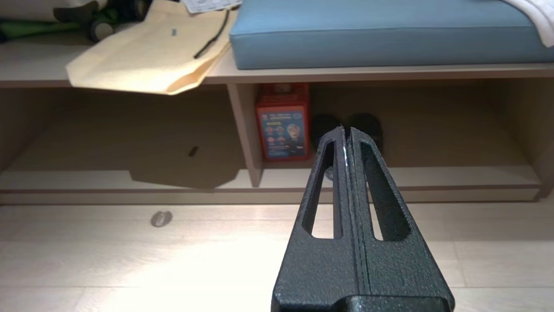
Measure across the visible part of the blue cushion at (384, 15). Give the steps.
True size: about 57.1 cm
Edges: (237, 19), (522, 13)
Size in the image = sqrt((522 - 237)^2 + (19 - 13)^2) = 285 px
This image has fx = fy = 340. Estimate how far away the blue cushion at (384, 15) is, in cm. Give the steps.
Depth = focal length * true size / size in the image = 340 * 57.1 / 285 = 68.1 cm
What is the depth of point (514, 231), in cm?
89.2
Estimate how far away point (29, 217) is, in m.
0.976
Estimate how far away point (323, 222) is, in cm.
91.2
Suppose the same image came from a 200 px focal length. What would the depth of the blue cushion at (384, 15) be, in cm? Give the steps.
Depth = focal length * true size / size in the image = 200 * 57.1 / 285 = 40.1 cm
